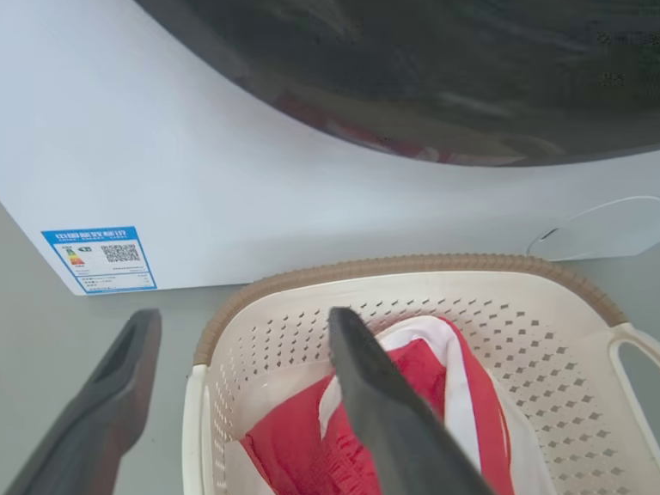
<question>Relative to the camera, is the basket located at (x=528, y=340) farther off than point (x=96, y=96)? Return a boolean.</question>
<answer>True</answer>
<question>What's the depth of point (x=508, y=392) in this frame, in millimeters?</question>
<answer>385mm.</answer>
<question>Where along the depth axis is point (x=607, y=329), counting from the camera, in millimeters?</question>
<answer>321mm.</answer>
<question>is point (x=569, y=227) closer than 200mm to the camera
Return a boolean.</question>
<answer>False</answer>
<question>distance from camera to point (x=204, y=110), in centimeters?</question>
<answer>22.7cm.</answer>
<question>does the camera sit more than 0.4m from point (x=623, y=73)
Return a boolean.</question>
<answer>False</answer>
